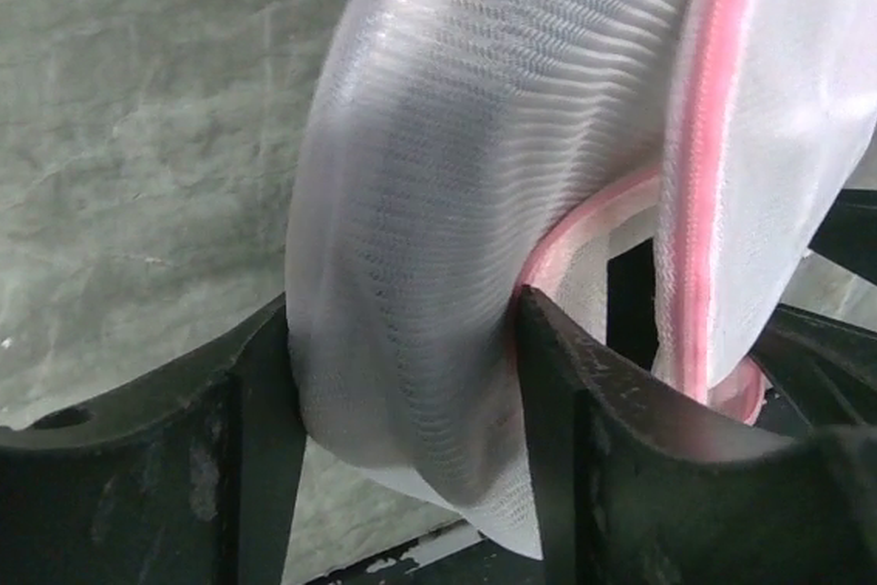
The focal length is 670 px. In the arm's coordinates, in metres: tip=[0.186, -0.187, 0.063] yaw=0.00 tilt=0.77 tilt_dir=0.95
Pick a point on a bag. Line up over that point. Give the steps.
Bag: at (608, 75)
Going straight down, the gripper lands at: (417, 296)
Offset right in the picture ≈ 0.019 m
Offset up in the picture ≈ 0.050 m
Picture right, in the arm's axes = (cos(yaw), sin(yaw)) = (cos(0.00), sin(0.00)) = (1.000, 0.000)
Picture up, in the arm's axes = (-sin(yaw), cos(yaw)) = (0.000, 1.000)
Move = offset right * picture right + offset up * picture up = 0.019 * (1.000, 0.000) + 0.050 * (0.000, 1.000) = (0.019, 0.050) m
Goal = tip + move = (0.186, -0.187) + (0.019, 0.050) = (0.205, -0.137) m
Distance to move = sqrt(0.019^2 + 0.050^2) = 0.053 m
Already lined up (within 0.02 m)? 0.053 >= 0.02, so no
